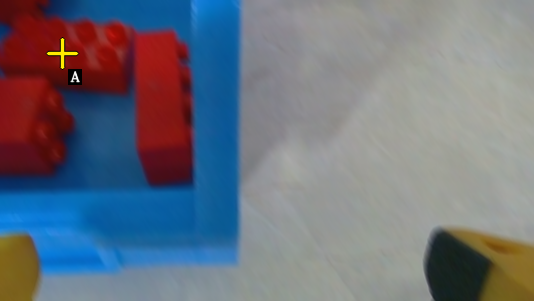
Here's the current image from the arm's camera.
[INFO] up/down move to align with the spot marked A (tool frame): 0.4 in up
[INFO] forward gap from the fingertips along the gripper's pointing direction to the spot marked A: 4.6 in
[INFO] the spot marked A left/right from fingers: 3.3 in left
